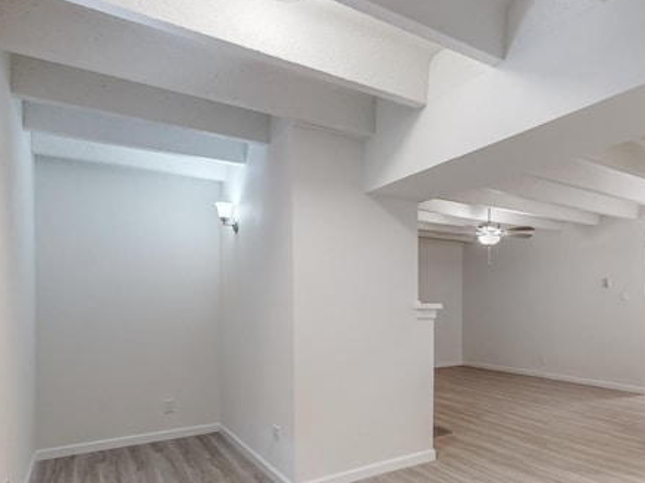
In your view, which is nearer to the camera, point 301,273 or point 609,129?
point 609,129

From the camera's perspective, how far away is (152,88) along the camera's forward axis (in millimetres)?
2665

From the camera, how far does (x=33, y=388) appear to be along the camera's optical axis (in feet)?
10.2

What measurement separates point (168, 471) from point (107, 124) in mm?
2622

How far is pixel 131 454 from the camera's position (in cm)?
337

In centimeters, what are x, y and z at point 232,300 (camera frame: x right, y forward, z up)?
(-84, 384, -55)

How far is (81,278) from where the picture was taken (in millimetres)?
3531

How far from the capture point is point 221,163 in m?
4.04

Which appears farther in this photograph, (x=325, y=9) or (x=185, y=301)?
(x=185, y=301)

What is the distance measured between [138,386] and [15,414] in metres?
1.45

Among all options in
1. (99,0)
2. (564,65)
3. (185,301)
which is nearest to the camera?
(99,0)

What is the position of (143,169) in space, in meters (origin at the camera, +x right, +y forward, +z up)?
(-1.66, 3.85, 0.66)

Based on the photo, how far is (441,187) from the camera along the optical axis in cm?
306

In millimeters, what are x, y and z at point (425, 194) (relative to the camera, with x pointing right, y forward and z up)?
(752, 3285, 341)

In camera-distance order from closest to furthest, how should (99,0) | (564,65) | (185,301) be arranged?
1. (99,0)
2. (564,65)
3. (185,301)

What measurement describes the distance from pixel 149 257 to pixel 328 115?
215 cm

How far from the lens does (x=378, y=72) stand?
2400 mm

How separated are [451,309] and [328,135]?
19.7 feet

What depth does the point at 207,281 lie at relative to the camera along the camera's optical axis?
4128mm

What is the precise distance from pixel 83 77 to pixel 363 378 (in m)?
2.65

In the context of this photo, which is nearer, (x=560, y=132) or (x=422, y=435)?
(x=560, y=132)

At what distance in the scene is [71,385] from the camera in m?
3.41

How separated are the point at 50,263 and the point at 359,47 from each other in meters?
2.98
